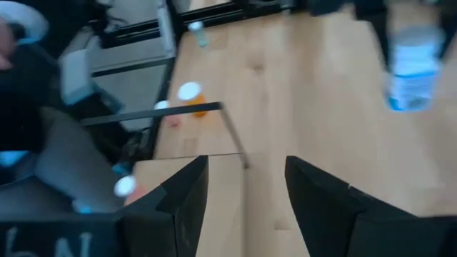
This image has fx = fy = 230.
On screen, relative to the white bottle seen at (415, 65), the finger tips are lower.
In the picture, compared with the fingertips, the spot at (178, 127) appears higher.
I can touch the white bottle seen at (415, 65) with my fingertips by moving 17.1 cm to the right, 3.4 cm up and 13.5 cm forward.
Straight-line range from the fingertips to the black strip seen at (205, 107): 16.8 cm.
